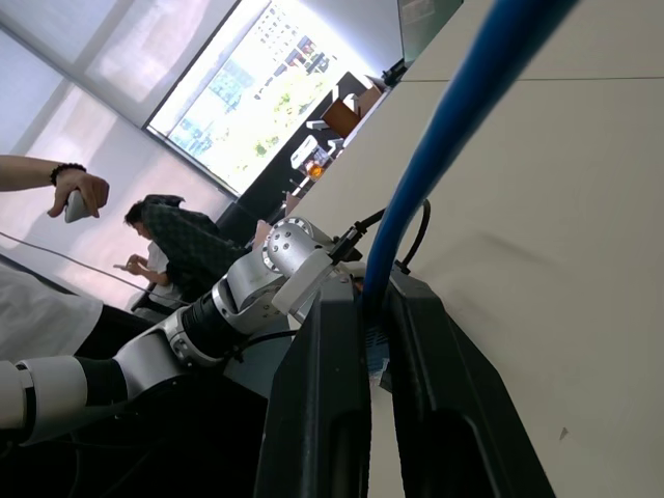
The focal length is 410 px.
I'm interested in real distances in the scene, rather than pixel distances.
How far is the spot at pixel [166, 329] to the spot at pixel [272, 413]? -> Close to 352 mm.
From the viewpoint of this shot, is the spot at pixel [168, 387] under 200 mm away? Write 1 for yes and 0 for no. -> 0
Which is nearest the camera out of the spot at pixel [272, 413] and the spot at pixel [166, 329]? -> The spot at pixel [272, 413].
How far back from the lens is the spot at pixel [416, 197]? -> Depth: 62 mm.
